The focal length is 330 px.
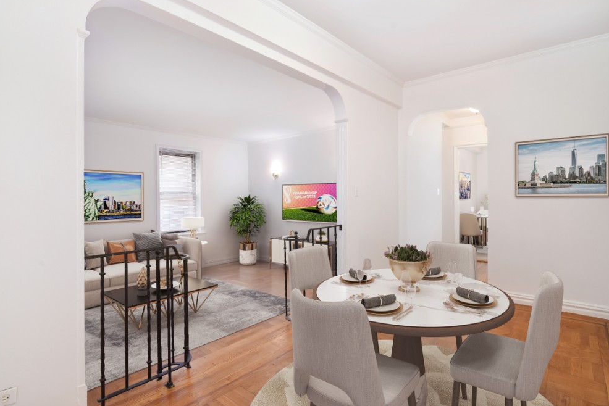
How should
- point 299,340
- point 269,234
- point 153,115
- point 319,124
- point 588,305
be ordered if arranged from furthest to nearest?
point 269,234
point 319,124
point 153,115
point 588,305
point 299,340

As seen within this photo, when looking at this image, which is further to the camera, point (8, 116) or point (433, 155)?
point (433, 155)

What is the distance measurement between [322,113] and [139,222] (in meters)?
3.70

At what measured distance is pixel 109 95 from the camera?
4.25 m

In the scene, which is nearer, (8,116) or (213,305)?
(8,116)

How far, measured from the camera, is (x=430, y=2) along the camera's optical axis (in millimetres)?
2648

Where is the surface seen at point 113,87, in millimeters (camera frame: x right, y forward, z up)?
(-2274, 3979, 1374)

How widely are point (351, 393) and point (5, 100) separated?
1.90 metres

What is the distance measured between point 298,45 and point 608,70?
3100mm

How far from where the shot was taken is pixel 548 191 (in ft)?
12.0

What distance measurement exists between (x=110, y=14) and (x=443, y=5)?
101 inches

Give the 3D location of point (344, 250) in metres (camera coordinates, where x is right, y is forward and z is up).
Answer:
(0.43, 3.64, -0.51)

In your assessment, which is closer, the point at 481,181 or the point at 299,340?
the point at 299,340

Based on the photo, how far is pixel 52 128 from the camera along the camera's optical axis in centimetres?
160

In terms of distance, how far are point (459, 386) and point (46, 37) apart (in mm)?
2661

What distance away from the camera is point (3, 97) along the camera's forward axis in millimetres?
1460

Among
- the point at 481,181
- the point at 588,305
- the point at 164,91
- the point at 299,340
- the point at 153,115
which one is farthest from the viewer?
the point at 481,181

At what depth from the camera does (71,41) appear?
1.68 metres

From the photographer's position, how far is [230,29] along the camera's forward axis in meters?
2.45

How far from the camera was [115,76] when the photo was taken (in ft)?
11.9

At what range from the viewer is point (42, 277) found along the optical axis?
158 cm

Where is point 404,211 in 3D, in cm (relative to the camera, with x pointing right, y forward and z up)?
(139, 468, -12)

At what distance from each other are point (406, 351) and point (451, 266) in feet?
1.87
